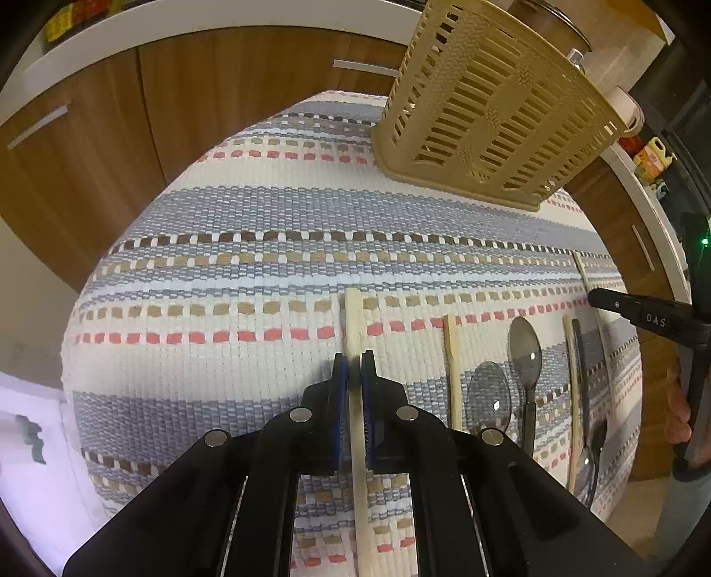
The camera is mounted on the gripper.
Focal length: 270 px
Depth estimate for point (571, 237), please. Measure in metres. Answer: Around 0.239m
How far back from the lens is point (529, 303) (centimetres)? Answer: Around 18.0cm
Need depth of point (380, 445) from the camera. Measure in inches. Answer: Around 2.8in
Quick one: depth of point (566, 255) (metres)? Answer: Around 0.222m
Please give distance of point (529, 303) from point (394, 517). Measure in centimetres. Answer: Around 17.4cm
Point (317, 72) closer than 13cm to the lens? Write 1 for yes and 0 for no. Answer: 0
